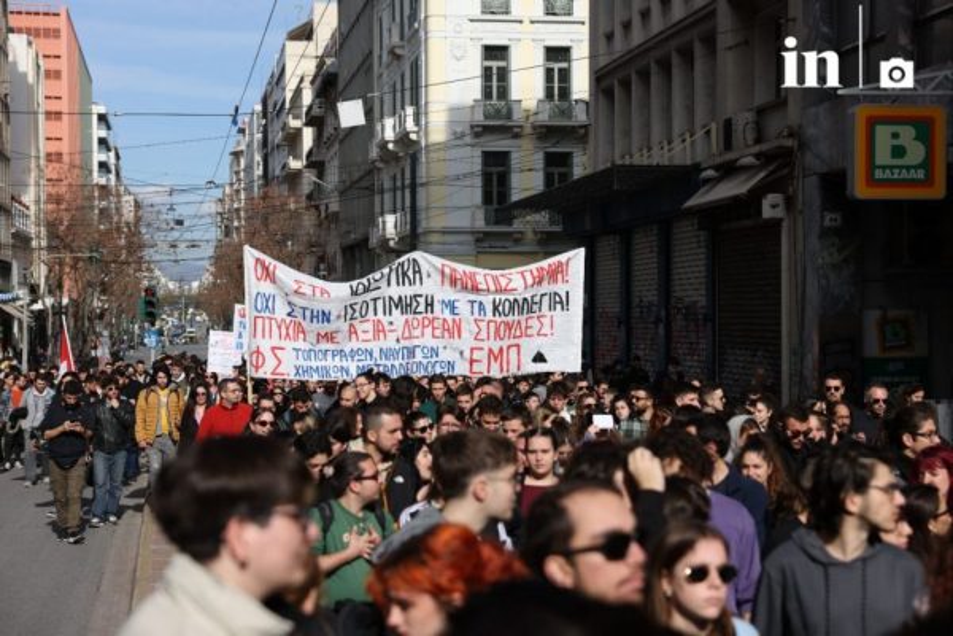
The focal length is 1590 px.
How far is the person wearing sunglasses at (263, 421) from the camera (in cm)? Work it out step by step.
Edges: (247, 425), (277, 425)
Actual size ≈ 24.6 cm
Size in pixels = 277 − 247 = 30 px
Distance = focal length × actual size / size in pixels = 1590 × 24.6 / 30 = 1303.8 cm
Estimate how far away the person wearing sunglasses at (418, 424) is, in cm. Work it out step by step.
Edges: (419, 411), (419, 439)
Actual size ≈ 20.6 cm
Size in pixels = 439 − 411 = 28 px
Distance = focal length × actual size / size in pixels = 1590 × 20.6 / 28 = 1169.8 cm
